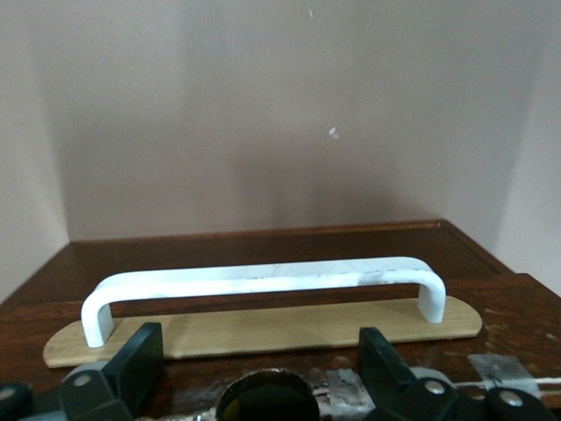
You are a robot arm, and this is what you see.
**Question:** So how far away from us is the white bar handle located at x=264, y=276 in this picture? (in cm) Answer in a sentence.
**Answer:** Along the camera's viewing axis, the white bar handle located at x=264, y=276 is 15.2 cm out.

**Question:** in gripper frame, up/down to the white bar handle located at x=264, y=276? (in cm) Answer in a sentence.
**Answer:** For the arm to point straight at the white bar handle located at x=264, y=276, its up/down shift in the gripper's own frame is 3.5 cm up.

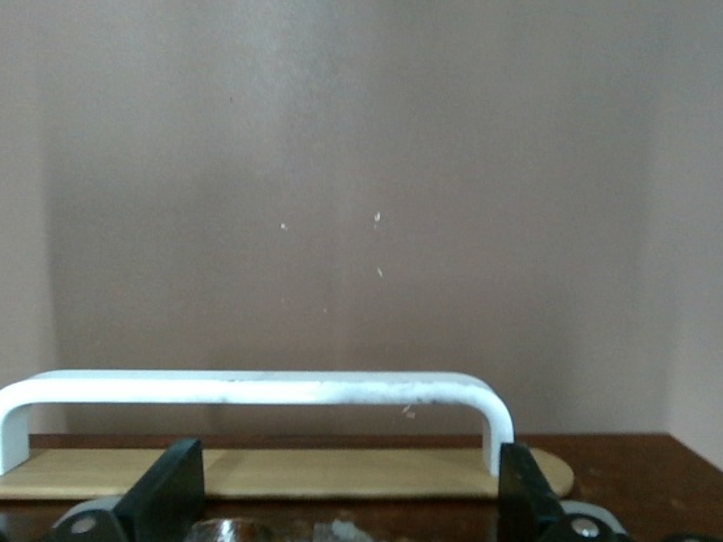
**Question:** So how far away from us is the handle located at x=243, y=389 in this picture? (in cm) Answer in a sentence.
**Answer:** Along the camera's viewing axis, the handle located at x=243, y=389 is 17.9 cm out.

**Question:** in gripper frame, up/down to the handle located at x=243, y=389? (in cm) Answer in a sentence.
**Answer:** For the arm to point straight at the handle located at x=243, y=389, its up/down shift in the gripper's own frame is 2.2 cm up.

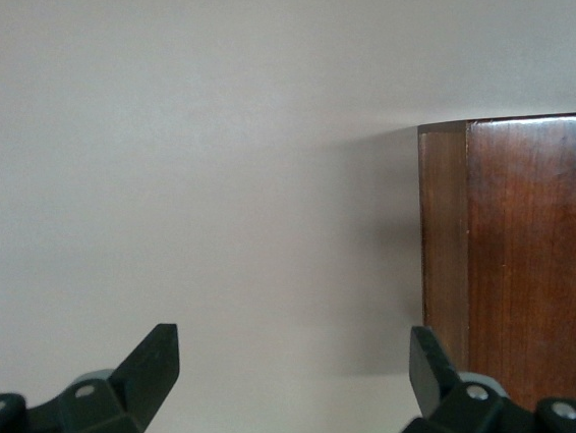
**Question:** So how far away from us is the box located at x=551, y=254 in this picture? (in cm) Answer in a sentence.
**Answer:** Along the camera's viewing axis, the box located at x=551, y=254 is 41.1 cm out.

